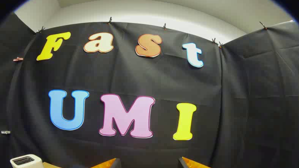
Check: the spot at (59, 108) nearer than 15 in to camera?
no

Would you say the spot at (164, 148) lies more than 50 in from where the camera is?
no

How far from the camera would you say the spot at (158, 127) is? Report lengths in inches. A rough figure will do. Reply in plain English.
In this image, the depth of the spot at (158, 127) is roughly 29 in.

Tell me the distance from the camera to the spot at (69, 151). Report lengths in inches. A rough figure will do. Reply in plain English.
The spot at (69, 151) appears at a camera distance of 23 in.

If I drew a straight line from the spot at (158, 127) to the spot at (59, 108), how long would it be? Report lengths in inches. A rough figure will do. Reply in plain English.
The vector from the spot at (158, 127) to the spot at (59, 108) has a length of 27 in.

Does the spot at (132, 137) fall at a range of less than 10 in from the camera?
no

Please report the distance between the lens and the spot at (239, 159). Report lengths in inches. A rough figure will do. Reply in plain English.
In this image, the depth of the spot at (239, 159) is roughly 22 in.

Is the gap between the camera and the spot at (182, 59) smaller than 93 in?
yes

